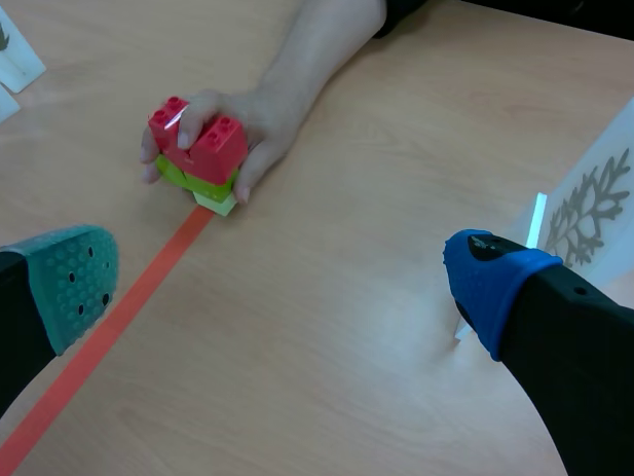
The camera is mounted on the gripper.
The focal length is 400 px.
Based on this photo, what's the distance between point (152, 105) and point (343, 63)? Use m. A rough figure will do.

0.22 metres

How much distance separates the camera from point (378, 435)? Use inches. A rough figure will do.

11 inches

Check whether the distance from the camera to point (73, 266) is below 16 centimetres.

yes

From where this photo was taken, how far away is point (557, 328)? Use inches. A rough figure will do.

3 inches

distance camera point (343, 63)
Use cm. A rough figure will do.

44 centimetres

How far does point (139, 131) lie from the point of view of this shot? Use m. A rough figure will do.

0.43 metres

